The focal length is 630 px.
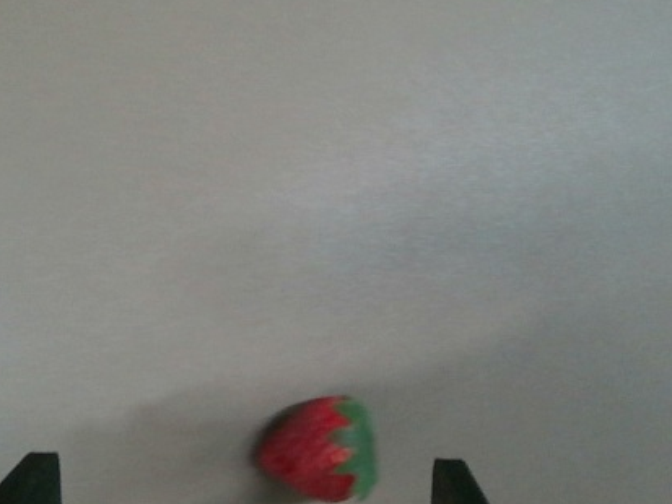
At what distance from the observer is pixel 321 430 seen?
0.608 feet

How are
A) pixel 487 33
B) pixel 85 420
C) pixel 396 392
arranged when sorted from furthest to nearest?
pixel 487 33, pixel 396 392, pixel 85 420

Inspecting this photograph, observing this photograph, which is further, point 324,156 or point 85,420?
point 324,156

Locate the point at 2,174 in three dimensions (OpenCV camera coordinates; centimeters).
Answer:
(-10.5, -2.4, 19.1)

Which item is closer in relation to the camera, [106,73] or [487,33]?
[106,73]

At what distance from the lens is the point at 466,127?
23.7 cm

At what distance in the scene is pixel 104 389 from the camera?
19.1 cm

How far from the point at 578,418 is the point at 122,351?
0.529 feet

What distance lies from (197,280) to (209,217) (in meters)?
0.021

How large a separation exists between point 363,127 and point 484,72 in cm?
5.4

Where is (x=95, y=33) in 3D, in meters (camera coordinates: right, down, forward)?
(-0.080, -0.073, 0.204)

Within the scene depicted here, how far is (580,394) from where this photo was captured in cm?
23.4

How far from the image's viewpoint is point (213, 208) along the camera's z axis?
208 millimetres

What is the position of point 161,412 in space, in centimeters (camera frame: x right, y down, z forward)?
(-5.5, 5.1, 19.5)

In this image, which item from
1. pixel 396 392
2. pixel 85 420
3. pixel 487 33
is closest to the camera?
pixel 85 420

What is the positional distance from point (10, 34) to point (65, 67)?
0.80 inches

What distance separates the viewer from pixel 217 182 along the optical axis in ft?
0.686

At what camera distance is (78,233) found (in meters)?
0.195

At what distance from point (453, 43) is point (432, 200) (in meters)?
0.062

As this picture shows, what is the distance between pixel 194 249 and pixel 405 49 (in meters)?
0.107

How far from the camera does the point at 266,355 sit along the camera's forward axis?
206 mm

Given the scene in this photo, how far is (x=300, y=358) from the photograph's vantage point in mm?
209

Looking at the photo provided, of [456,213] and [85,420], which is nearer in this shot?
[85,420]
